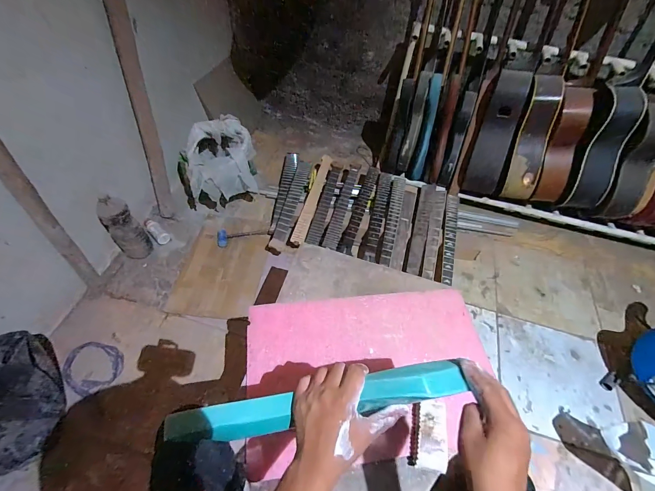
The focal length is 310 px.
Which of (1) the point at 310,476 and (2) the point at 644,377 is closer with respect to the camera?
(1) the point at 310,476

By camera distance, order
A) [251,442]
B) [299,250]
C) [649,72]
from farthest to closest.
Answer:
[649,72] → [299,250] → [251,442]

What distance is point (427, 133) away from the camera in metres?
1.387

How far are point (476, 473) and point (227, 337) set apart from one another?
92.7 centimetres

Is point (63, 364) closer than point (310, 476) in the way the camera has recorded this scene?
No

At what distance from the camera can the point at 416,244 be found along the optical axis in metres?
1.316

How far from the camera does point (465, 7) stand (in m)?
1.152

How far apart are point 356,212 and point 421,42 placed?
0.734 metres

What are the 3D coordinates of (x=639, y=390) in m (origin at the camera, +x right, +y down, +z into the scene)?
(1.008, 0.468, 1.004)

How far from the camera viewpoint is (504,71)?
1183 mm

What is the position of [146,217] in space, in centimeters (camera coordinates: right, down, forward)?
(-76.4, -11.7, 131.2)

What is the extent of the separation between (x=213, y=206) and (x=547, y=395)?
1.460 m

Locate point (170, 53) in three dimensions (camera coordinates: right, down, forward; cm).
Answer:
(-61.9, -75.8, 123.0)

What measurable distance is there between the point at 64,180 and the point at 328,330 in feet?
3.227

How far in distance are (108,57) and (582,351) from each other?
1943mm

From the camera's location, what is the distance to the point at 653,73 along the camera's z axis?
3.665 feet

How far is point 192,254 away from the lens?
1279 mm

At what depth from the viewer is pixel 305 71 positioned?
1.691 meters

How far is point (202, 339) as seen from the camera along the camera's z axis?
1.086 metres

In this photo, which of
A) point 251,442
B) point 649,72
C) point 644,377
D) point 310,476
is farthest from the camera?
point 649,72

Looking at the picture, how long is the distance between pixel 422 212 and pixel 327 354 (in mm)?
895

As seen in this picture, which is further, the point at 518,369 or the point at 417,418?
the point at 518,369

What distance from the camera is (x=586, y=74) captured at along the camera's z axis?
1.166 meters
